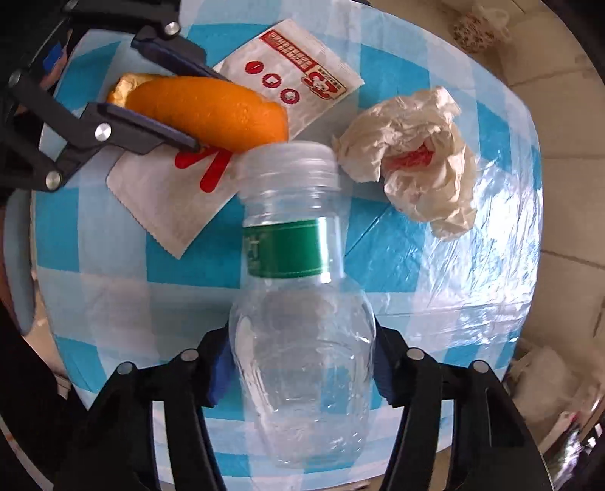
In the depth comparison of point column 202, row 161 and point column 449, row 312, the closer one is point column 202, row 161.
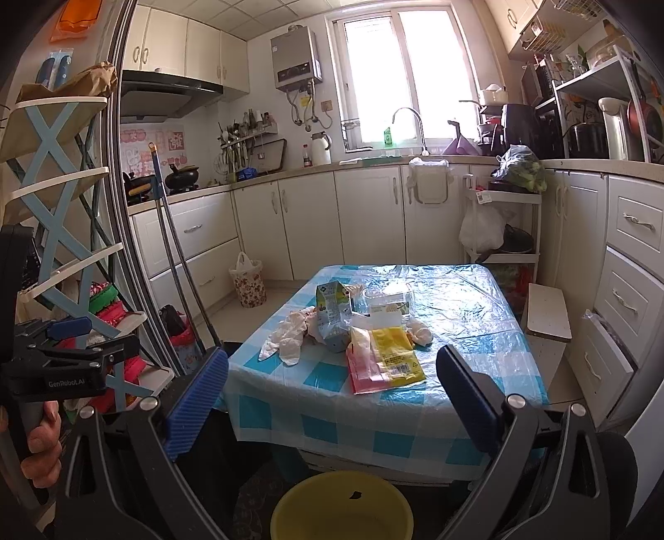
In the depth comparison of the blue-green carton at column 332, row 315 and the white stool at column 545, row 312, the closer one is the blue-green carton.
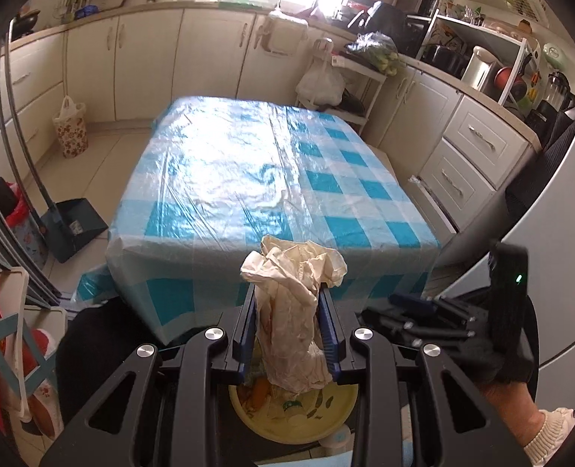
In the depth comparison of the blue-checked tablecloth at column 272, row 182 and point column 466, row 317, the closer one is point column 466, row 317.
